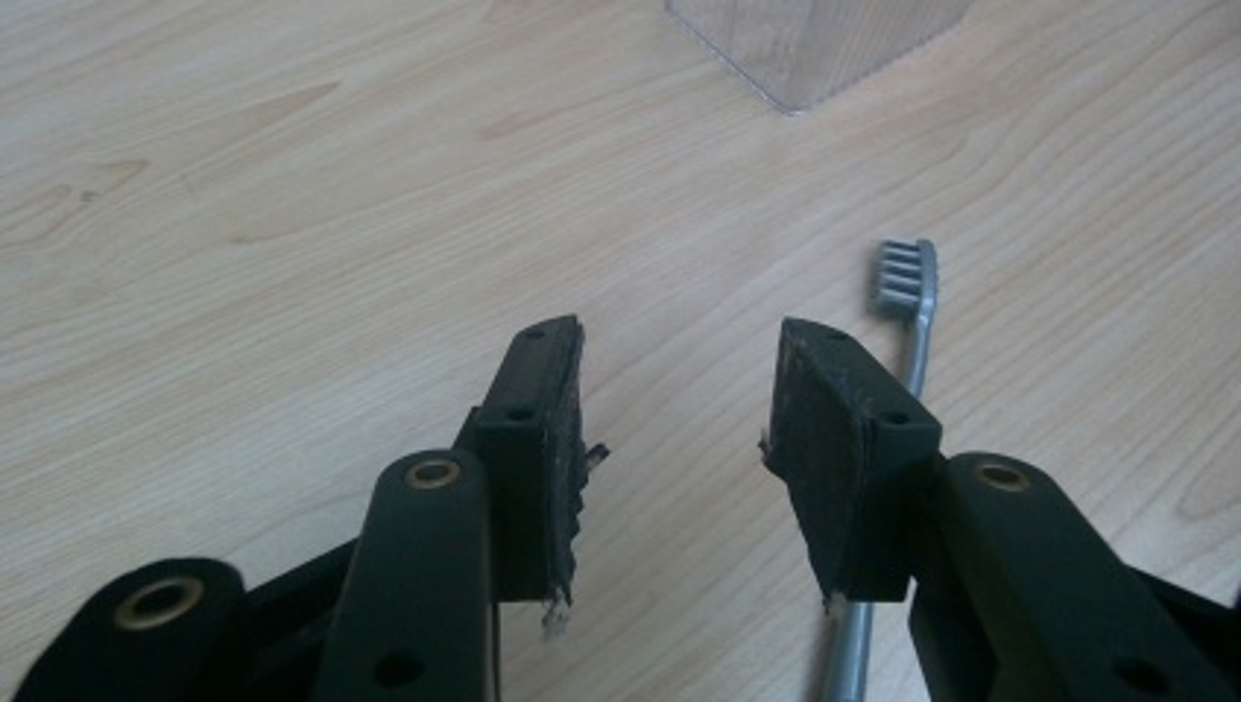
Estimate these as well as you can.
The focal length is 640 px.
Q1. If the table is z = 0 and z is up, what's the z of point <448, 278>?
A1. 0.000 metres

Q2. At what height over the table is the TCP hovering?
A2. 0.068 metres

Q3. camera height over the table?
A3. 0.173 metres

